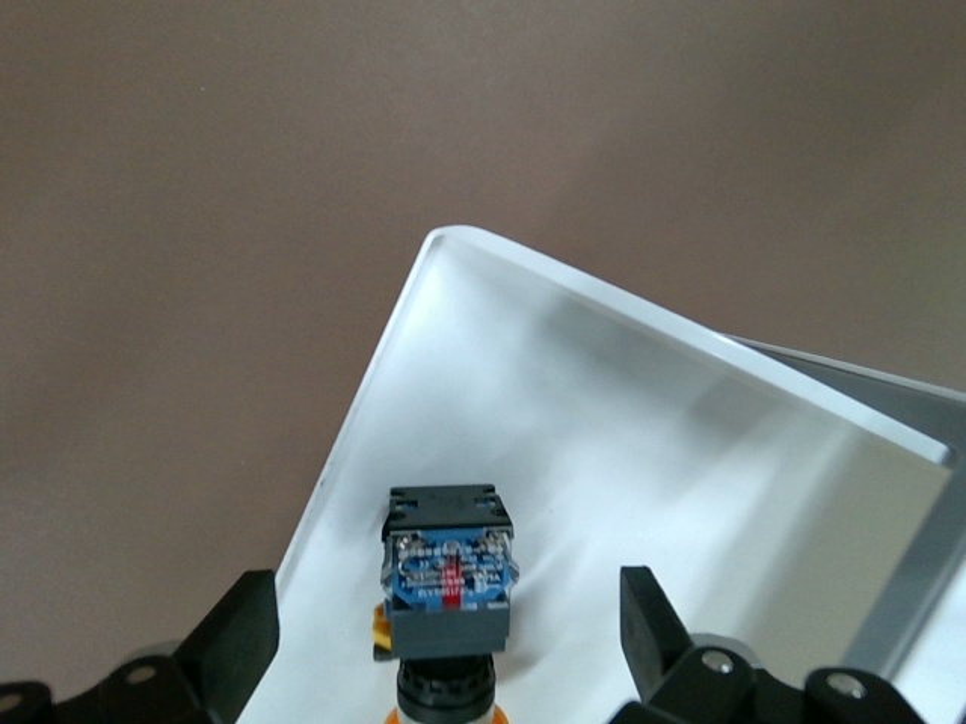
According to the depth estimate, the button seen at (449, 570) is 15 centimetres from the camera.
